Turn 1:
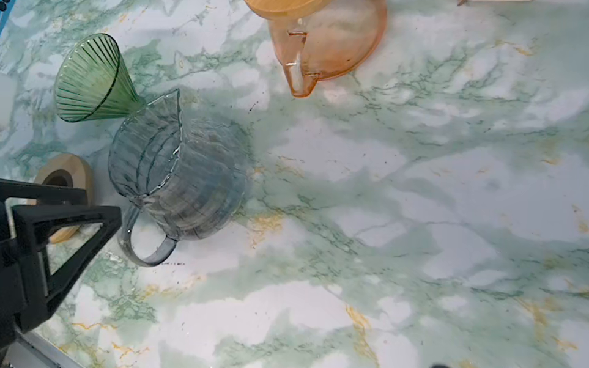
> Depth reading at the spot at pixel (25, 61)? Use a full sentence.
From the viewpoint of this photo, the spot at pixel (25, 61) is 22.9 inches away.
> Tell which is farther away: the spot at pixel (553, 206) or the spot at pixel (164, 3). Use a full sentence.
Of the spot at pixel (553, 206) and the spot at pixel (164, 3), the one farther from the camera is the spot at pixel (164, 3).
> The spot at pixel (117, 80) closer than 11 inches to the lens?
No.
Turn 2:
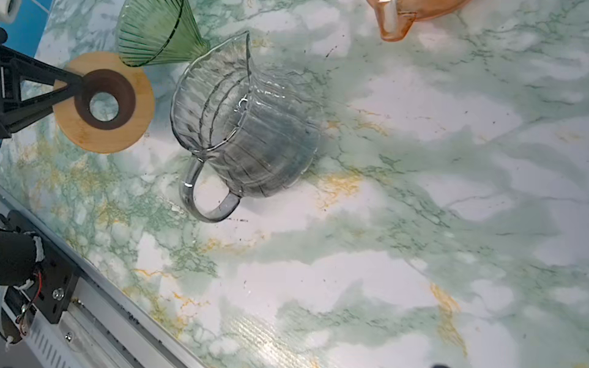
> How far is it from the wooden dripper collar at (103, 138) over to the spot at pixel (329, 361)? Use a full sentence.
The vector from the wooden dripper collar at (103, 138) to the spot at pixel (329, 361) has a length of 10.9 inches.
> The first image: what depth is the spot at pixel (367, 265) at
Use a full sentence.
The z-distance from the camera to the spot at pixel (367, 265) is 12.9 inches.
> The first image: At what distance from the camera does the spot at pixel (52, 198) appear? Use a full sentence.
Looking through the camera, the spot at pixel (52, 198) is about 10.9 inches away.
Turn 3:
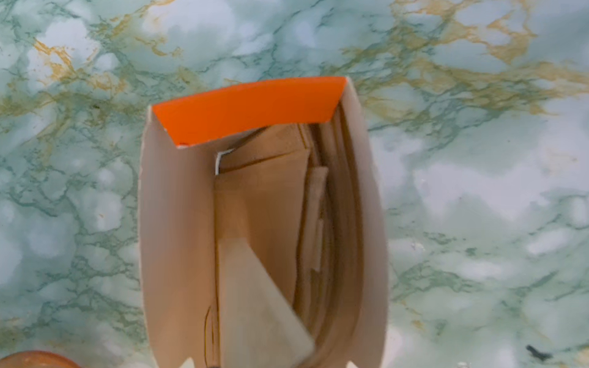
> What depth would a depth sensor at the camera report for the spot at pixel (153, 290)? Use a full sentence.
The estimated depth of the spot at pixel (153, 290) from the camera is 4.5 inches.
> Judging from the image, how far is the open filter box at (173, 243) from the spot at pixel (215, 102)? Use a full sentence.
A straight line from the open filter box at (173, 243) to the spot at pixel (215, 102) would be 1.6 inches long.
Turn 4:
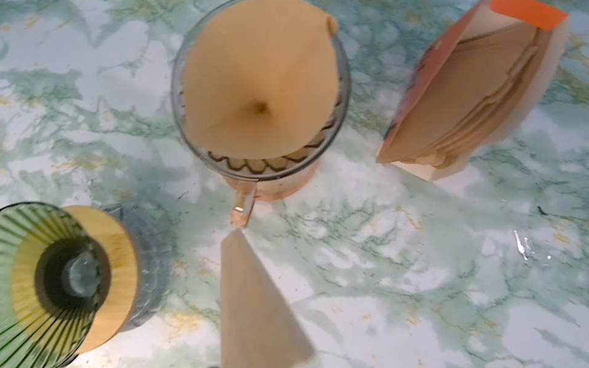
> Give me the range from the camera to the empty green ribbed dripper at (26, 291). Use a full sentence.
Along the camera's viewing axis, the empty green ribbed dripper at (26, 291) is 10.7 inches out.
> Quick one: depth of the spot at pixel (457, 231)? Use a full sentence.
The image puts the spot at pixel (457, 231) at a depth of 16.0 inches.
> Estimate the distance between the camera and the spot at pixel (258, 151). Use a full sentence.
The spot at pixel (258, 151) sits 9.6 inches from the camera.
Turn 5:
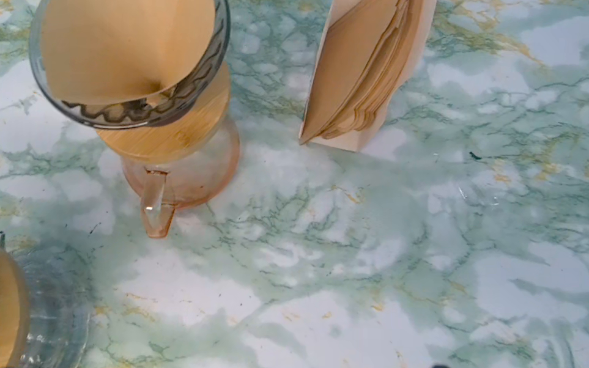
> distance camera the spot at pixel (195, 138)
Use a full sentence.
The spot at pixel (195, 138) has a depth from the camera of 10.0 inches.
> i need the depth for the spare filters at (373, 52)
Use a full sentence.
The spare filters at (373, 52) are at a depth of 12.0 inches.
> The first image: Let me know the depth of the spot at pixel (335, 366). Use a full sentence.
Measured from the camera, the spot at pixel (335, 366) is 12.5 inches away.
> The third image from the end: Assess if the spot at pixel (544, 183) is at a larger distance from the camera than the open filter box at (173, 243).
Yes.
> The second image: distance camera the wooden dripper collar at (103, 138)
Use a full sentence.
Measured from the camera, the wooden dripper collar at (103, 138) is 15.0 inches away.
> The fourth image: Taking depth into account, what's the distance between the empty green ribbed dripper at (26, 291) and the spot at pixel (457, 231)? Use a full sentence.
distance from the empty green ribbed dripper at (26, 291) to the spot at pixel (457, 231) is roughly 14.3 inches
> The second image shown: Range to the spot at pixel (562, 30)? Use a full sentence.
The image puts the spot at pixel (562, 30) at a depth of 11.4 inches.
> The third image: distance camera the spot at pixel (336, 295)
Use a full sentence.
The depth of the spot at pixel (336, 295) is 5.4 inches.
